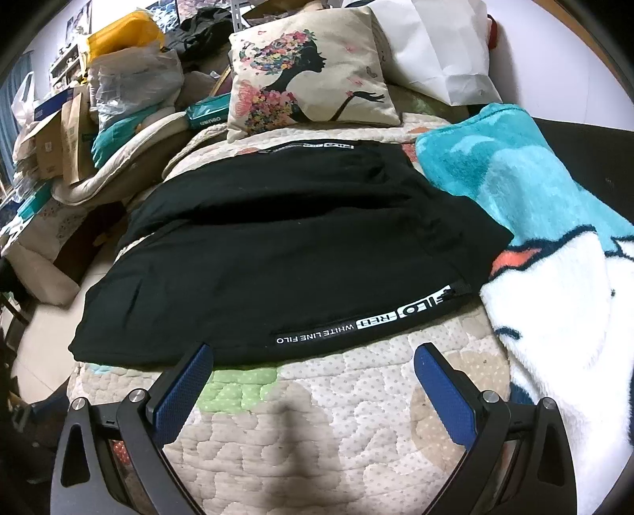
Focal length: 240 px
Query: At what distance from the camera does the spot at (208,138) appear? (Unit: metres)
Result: I'd estimate 0.515 m.
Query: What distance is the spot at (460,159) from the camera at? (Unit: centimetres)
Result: Close to 22.0 cm.
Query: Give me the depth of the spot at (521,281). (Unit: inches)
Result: 5.1 in.
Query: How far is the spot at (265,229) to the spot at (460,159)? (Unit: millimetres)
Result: ~236 mm
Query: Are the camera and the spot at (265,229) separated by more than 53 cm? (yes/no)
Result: no
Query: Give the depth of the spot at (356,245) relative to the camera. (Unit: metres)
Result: I'd say 0.216 m.
